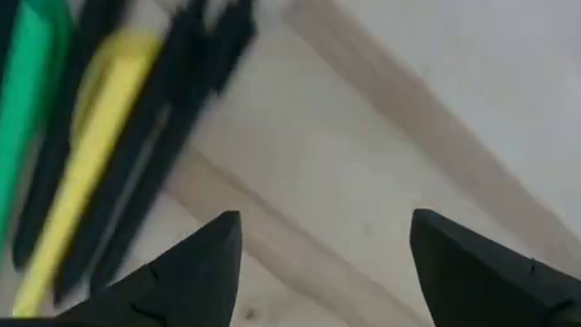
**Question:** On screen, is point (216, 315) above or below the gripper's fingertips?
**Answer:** below

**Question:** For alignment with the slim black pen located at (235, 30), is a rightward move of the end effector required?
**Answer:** no

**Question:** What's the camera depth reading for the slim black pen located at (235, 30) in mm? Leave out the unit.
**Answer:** 148

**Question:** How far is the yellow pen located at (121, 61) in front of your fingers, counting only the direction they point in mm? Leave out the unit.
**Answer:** 52

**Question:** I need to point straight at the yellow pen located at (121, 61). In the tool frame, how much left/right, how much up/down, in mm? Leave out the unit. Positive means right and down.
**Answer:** [-72, -38]

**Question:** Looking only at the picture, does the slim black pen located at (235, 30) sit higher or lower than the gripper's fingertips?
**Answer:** higher

